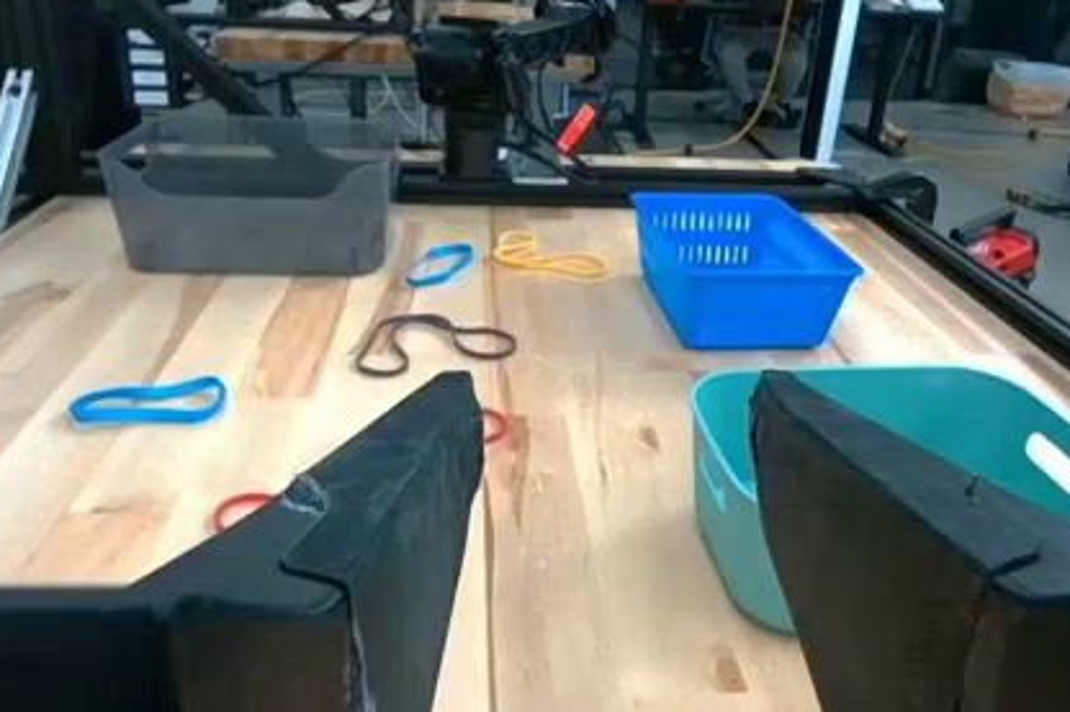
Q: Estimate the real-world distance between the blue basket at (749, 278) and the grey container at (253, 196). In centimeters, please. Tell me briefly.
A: Straight line: 32.5cm.
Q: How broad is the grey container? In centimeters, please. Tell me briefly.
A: I'd estimate 18.2cm.
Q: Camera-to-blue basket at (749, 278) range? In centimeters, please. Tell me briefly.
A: Somewhere near 47.9cm.
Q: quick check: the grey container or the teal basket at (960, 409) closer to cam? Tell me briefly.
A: The teal basket, I think.
